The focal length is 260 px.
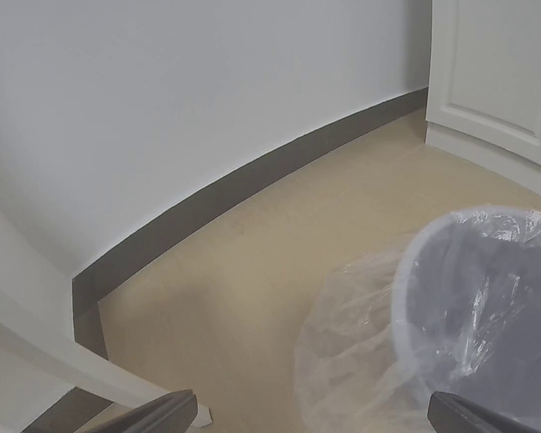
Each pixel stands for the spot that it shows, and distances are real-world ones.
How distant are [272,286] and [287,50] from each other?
568 mm

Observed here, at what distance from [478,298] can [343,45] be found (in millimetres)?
761

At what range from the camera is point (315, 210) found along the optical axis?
622 millimetres

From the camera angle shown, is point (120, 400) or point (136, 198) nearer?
point (120, 400)

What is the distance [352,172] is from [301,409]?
0.61m

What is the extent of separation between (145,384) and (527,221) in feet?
1.36

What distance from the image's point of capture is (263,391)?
1.075 feet

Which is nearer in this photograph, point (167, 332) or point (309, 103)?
point (167, 332)

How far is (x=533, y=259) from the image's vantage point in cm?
16.3

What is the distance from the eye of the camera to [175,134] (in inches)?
22.02

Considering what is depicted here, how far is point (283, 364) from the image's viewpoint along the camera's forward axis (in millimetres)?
351

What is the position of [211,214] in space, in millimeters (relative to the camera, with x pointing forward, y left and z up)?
(682, 155, 8)

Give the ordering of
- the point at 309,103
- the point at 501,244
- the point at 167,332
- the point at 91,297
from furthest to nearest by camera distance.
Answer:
the point at 309,103 → the point at 91,297 → the point at 167,332 → the point at 501,244

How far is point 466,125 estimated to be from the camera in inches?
23.70

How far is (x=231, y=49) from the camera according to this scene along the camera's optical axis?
21.33 inches

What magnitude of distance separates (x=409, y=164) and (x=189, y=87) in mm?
608

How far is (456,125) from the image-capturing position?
62.8 centimetres

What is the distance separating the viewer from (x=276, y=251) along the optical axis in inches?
21.47

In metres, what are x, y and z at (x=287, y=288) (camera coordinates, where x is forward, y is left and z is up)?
(0.465, -0.031, -0.132)

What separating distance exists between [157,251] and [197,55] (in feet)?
1.50

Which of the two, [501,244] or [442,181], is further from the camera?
[442,181]

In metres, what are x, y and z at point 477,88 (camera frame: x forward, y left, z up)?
(0.526, -0.521, 0.370)

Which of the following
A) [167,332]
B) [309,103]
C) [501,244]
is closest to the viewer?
[501,244]
